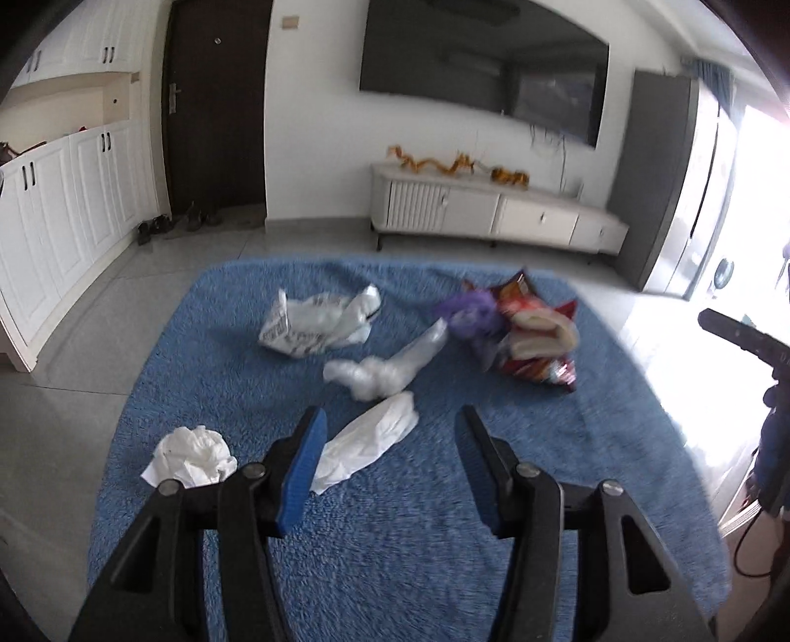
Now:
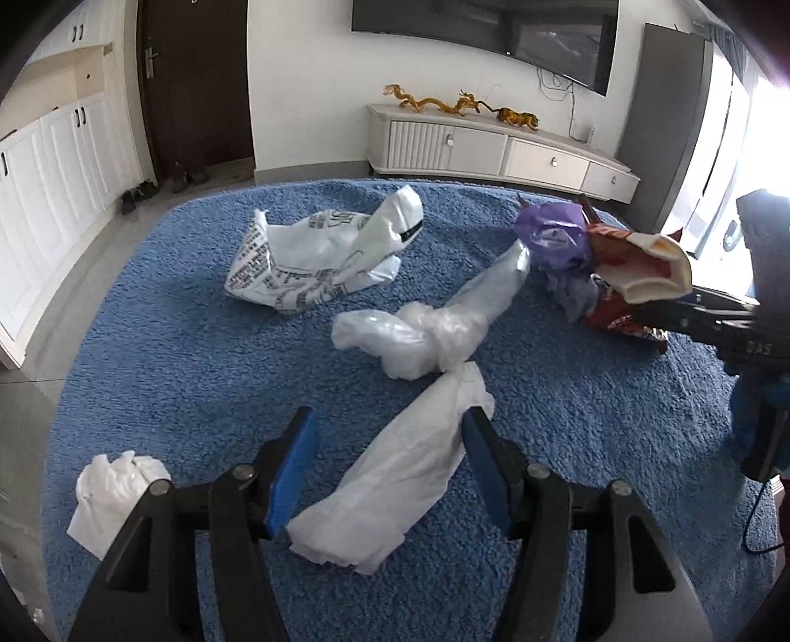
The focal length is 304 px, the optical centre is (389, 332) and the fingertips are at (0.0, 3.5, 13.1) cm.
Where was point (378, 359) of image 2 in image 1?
[348, 388]
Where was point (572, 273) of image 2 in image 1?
[484, 338]
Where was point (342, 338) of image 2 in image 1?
[327, 375]
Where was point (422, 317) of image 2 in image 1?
[373, 366]
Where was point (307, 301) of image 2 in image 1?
[310, 352]
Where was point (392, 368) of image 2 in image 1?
[355, 394]
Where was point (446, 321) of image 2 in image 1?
[386, 368]
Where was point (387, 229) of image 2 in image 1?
[357, 313]
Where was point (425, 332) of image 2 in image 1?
[373, 375]
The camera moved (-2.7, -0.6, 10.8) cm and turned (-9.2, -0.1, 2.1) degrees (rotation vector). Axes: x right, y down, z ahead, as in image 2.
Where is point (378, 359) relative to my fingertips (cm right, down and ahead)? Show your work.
Match in image 1: (348, 388)
Lens distortion: small
Without the rotation = (348, 388) rotated by (9.2, 0.1, -2.1) degrees = (350, 340)
Parallax in x = 350 - 378 = -28 px
Pixels from centre = 350 - 389 = -39 px
Depth = (focal length * move right - pixels from centre * move ahead) / parallax = (304 * (-2.7) - (-39) * 10.8) / (-28) = (-820.8 - (-421.2)) / (-28) = -399.6 / (-28) = 14.3 cm
Right of the camera = (x - centre x) * depth / focal length = (378 - 389) * 14.3 / 304 = -0.5 cm
Down from the camera = (y - centre y) * depth / focal length = (359 - 332) * 14.3 / 304 = 1.3 cm
Offset = (right, down, depth) - fingertips = (-0.5, 1.3, 14.3) - (0.0, 3.5, 13.1) = (-0.5, -2.2, 1.2) cm
If I closed now, would that point be between the fingertips? no
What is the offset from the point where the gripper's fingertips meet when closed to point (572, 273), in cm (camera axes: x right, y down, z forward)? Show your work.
Match in image 1: (484, 338)
Lens distortion: too large to triangulate
Depth by eye ~ 16.6 cm
Right of the camera ~ 11.6 cm
Down from the camera ~ -3.8 cm
Offset = (right, down, depth) - fingertips = (11.6, -3.8, 16.6) - (0.0, 3.5, 13.1) = (11.6, -7.3, 3.5) cm
If I closed now, would that point be between the fingertips? no
